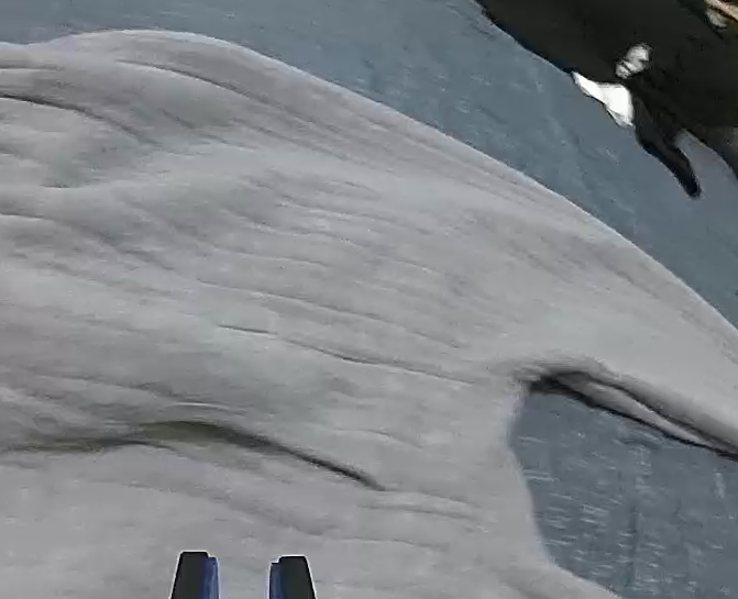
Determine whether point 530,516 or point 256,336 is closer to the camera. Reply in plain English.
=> Going with point 256,336.
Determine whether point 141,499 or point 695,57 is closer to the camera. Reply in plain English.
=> Going with point 141,499.
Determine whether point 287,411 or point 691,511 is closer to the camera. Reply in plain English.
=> Going with point 287,411.
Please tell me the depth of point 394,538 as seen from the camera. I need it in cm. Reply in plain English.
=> 26.6 cm from the camera.
